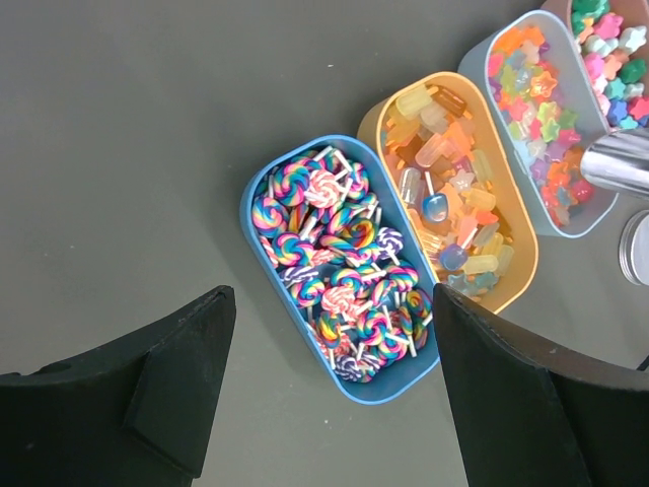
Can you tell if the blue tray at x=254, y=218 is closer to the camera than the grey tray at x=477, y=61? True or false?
true
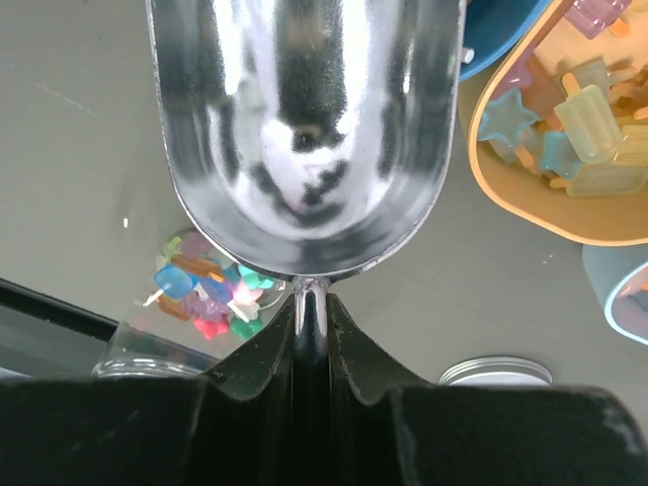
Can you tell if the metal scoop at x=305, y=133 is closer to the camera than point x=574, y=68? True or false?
true
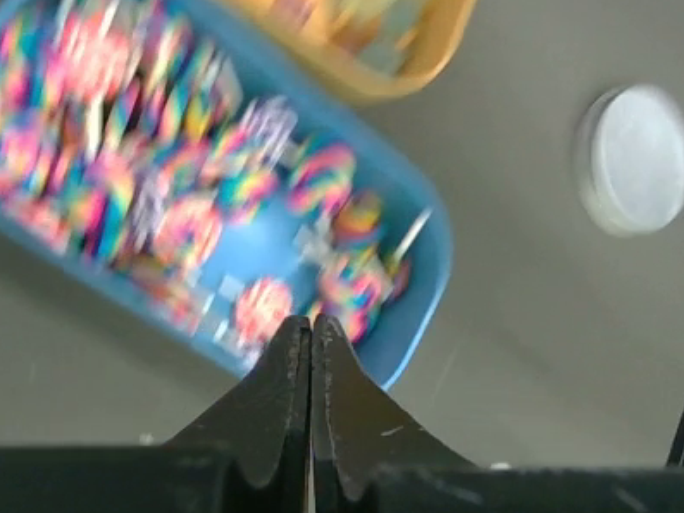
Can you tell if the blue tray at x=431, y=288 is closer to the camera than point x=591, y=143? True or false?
true
